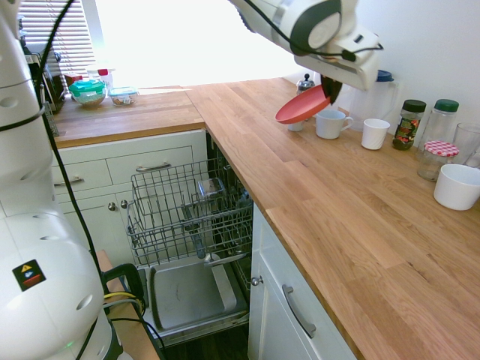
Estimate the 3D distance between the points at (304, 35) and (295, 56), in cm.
22.7
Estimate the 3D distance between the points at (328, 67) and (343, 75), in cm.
4.1
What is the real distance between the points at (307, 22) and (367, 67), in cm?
17.8
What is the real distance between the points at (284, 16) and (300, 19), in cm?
3.0
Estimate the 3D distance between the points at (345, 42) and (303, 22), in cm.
13.5
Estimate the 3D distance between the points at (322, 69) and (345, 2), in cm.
17.3
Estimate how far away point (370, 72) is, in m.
0.578
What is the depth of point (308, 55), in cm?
66.1
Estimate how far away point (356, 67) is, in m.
0.584
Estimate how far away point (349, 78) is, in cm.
61.9
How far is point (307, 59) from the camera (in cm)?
67.1
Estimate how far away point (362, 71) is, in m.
0.573
